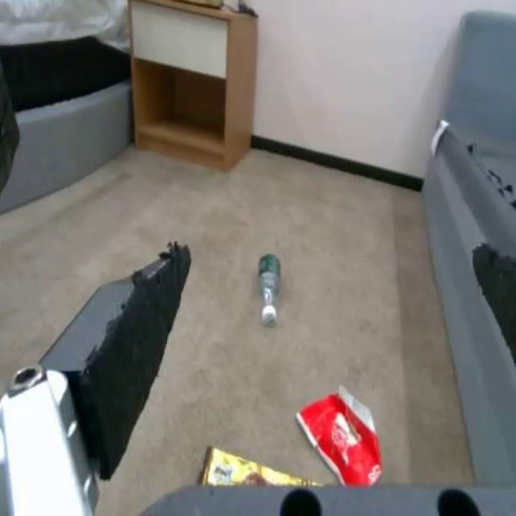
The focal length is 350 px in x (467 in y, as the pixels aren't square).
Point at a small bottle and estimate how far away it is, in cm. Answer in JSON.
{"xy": [269, 287], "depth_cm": 83.5}
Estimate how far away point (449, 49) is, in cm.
140.7
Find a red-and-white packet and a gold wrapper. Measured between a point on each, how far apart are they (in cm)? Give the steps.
Red-and-white packet: pixel (340, 433), depth ~ 58.5 cm
Gold wrapper: pixel (247, 472), depth ~ 53.3 cm
Difference in the image plane ~ 14.9 cm
Depth difference = 58.5 - 53.3 = 5.2 cm
Distance = sqrt(difference in the image plane**2 + depth difference**2) = sqrt(14.9**2 + 5.2**2) = 15.8 cm
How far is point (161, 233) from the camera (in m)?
1.006
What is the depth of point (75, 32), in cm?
107.9
